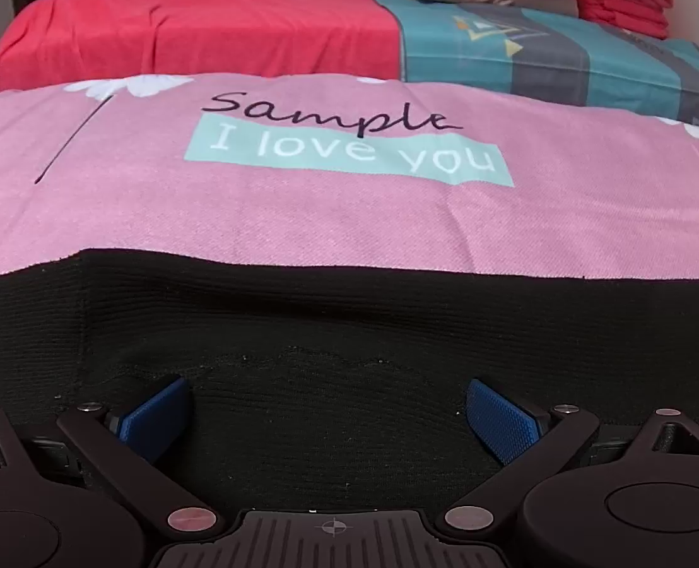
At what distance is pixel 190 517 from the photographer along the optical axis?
6.3 cm

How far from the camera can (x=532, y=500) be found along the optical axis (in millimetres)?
64

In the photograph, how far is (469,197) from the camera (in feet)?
0.840

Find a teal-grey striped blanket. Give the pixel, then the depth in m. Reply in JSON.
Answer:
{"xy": [563, 53], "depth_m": 0.736}

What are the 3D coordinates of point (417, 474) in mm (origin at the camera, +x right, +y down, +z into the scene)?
(20, 56, 130)

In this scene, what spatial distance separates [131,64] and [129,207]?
62.9 cm

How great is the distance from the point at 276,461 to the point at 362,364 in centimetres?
4.1

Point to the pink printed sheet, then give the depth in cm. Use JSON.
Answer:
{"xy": [248, 219], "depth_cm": 22.4}

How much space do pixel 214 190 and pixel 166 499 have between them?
0.192m

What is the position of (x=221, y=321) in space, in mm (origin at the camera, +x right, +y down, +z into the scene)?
(-43, 13, 154)

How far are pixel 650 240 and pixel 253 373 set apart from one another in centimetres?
24.1

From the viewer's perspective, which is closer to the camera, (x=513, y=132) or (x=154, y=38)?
(x=513, y=132)

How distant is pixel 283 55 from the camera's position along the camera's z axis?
2.330 ft

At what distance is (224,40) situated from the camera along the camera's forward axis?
68.7 cm

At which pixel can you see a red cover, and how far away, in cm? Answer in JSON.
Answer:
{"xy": [197, 22], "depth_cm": 69.0}

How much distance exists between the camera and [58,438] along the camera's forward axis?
0.273 feet

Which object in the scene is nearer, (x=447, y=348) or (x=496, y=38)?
(x=447, y=348)

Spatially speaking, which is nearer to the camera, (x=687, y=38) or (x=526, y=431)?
(x=526, y=431)

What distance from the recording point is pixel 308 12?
0.756 meters

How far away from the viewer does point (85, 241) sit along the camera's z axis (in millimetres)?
202
